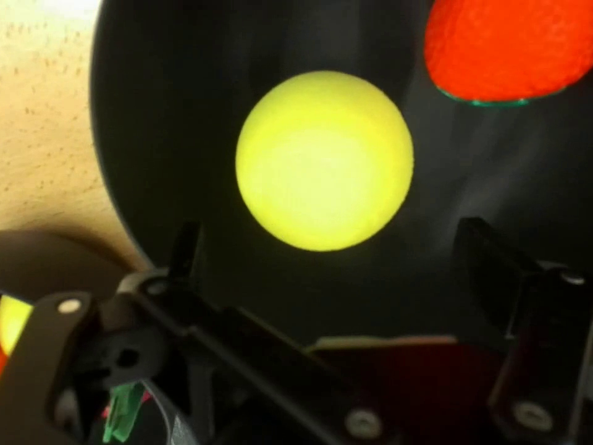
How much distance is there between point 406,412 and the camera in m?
0.079

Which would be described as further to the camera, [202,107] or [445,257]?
[445,257]

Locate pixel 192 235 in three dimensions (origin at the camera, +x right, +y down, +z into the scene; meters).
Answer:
(-0.033, 0.004, 0.142)

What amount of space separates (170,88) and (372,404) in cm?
13.4

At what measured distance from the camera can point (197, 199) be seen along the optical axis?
180 mm

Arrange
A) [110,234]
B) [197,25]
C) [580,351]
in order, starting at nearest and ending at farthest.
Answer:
[580,351]
[197,25]
[110,234]

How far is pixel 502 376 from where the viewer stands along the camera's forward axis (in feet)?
0.251

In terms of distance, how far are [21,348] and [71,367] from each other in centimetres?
1.3

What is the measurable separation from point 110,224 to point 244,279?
103 mm

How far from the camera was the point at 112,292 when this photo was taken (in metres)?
0.213

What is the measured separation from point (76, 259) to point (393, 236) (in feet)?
0.492

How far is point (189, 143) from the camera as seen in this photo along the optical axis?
177mm

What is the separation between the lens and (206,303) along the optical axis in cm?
10.0

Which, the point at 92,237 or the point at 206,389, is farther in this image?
the point at 92,237

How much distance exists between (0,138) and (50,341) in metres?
0.175

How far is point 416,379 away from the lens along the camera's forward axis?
8.6 cm

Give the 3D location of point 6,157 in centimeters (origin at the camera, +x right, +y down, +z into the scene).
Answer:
(-15.0, -3.4, 22.5)

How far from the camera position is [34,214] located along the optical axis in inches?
9.69

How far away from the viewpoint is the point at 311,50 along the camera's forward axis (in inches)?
6.76

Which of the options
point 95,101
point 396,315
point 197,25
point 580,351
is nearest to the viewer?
point 580,351

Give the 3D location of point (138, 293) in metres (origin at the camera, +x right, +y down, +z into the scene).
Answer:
(-0.039, 0.017, 0.109)

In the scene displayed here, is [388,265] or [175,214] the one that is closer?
[175,214]

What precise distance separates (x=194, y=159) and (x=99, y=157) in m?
0.043
